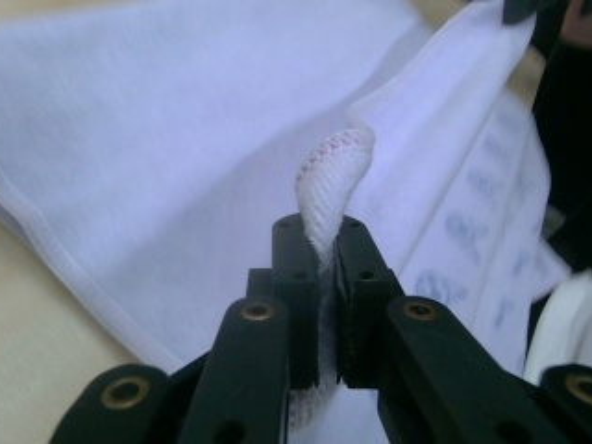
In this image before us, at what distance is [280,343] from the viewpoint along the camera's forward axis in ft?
0.210

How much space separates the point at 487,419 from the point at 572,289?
1.018 ft

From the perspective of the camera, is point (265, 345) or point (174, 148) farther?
point (174, 148)

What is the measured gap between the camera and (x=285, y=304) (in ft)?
0.242

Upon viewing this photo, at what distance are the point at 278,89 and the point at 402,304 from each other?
0.187m

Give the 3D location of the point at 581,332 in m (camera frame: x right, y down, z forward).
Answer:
(0.189, 0.073, 0.273)

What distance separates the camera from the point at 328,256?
100 mm

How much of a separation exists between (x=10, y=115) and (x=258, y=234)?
109 mm

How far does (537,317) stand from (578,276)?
65mm

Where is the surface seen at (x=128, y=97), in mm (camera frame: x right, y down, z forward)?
(-78, -58, 182)

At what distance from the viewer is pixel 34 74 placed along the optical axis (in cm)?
16.0

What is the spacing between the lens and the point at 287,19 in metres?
0.271

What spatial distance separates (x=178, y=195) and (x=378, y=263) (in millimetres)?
110

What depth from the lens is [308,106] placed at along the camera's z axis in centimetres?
24.0

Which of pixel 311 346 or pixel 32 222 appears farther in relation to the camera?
pixel 32 222

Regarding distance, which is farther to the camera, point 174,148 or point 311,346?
point 174,148

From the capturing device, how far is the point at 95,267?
137 mm

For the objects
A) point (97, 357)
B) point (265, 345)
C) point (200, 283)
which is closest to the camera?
point (265, 345)

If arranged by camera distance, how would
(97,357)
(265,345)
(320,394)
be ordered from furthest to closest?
1. (97,357)
2. (320,394)
3. (265,345)

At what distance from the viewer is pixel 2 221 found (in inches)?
5.20

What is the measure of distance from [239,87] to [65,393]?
0.545 feet

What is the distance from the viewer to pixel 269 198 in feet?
0.637

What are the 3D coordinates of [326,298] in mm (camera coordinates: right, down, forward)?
(7, 18, 96)
